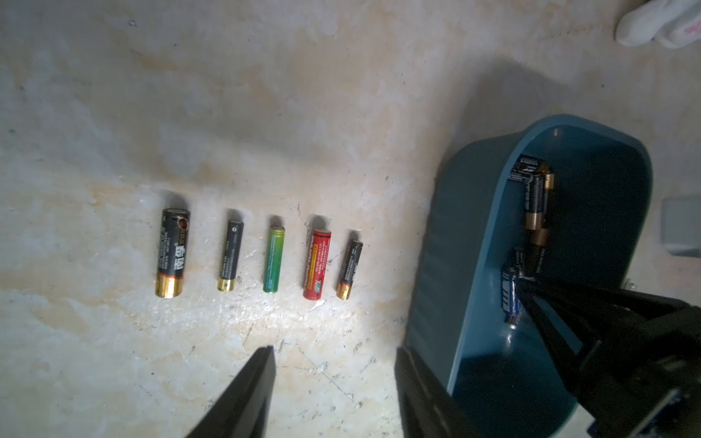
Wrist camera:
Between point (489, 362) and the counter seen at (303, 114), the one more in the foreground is the counter seen at (303, 114).
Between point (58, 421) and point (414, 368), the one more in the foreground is point (414, 368).
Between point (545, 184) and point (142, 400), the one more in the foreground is point (142, 400).
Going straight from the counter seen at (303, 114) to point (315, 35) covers 4.5 cm.
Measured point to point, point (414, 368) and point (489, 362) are 25.1 cm apart.
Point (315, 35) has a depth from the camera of 15.3 cm.
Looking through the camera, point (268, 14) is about 14.4 cm away.
